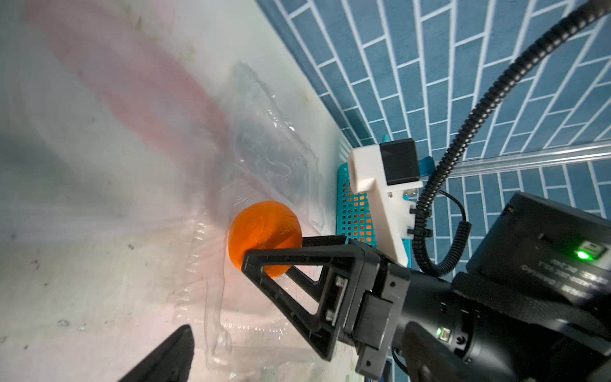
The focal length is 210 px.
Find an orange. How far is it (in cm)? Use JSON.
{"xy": [266, 227], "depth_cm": 16.2}
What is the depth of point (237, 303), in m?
0.222
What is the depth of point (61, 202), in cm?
12.0
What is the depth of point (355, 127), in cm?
54.9
